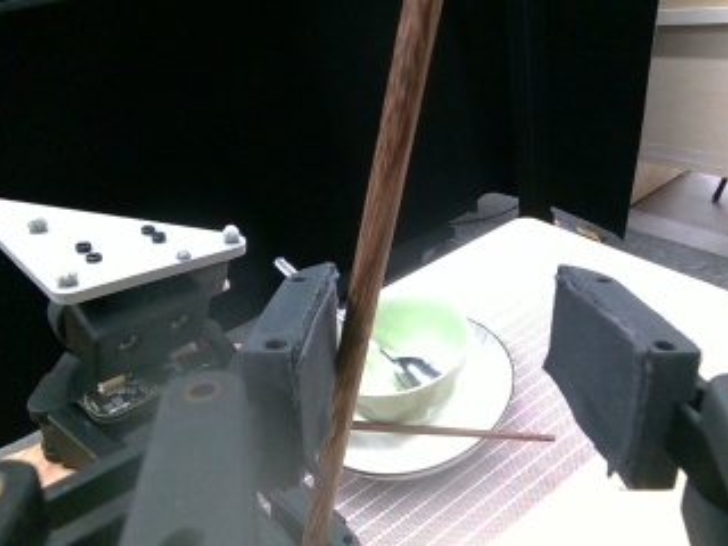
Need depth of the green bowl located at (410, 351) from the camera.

roughly 44cm

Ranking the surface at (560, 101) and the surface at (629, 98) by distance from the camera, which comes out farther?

the surface at (560, 101)

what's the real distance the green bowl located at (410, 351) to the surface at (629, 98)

roughly 115cm

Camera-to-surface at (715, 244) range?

roughly 155cm

